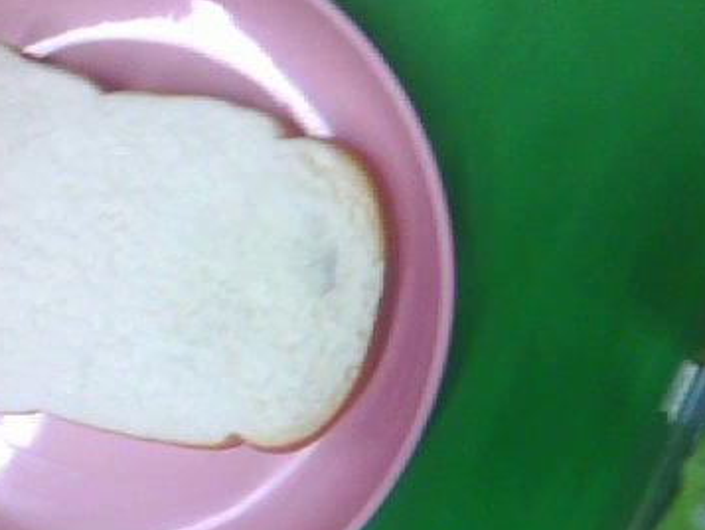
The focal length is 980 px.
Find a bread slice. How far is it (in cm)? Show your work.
Position in the image: (166, 267)
Opposite edges: (130, 434), (198, 98)
Size in the image = sqrt((198 - 130)^2 + (434 - 98)^2) = 343 px
Actual size ≈ 10.0 cm
Distance = focal length * actual size / size in the image = 980 * 10.0 / 343 = 28.6 cm
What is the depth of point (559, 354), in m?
0.312
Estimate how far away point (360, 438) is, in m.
0.299
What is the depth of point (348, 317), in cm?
28.7
